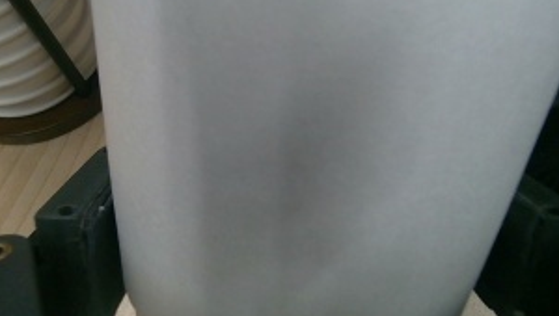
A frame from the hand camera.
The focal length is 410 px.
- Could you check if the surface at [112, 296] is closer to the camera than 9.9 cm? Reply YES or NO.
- YES.
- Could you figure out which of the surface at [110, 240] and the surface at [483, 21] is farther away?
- Looks like the surface at [110, 240].
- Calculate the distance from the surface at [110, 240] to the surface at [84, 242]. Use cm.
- Roughly 0.8 cm.
